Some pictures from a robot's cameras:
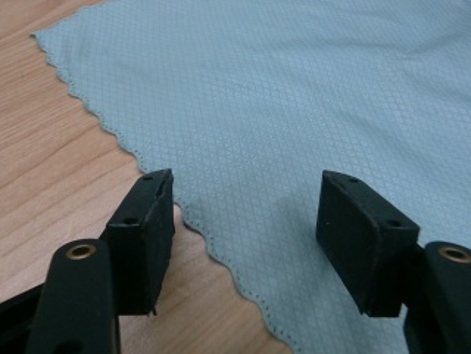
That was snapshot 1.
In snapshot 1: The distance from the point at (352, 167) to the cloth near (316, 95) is 39mm.
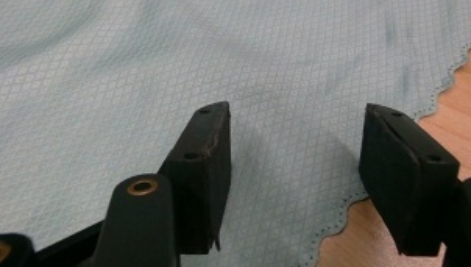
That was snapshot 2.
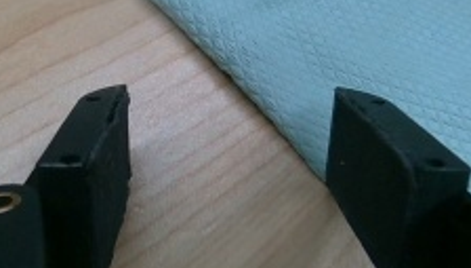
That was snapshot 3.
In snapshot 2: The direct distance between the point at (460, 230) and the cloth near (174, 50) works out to 113mm.
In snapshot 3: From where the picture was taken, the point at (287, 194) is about 112mm away.
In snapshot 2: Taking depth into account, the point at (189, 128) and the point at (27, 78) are 87mm apart.
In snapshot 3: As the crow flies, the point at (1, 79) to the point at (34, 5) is 26mm.
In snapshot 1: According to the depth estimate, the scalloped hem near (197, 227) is 109mm from the camera.
